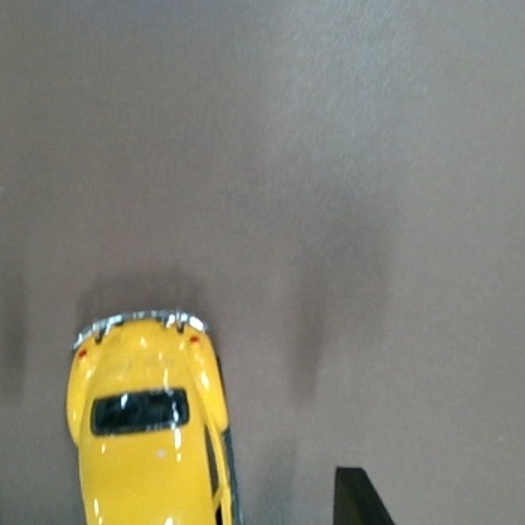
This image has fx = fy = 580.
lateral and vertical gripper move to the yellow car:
left 0.5 centimeters and up 2.4 centimeters
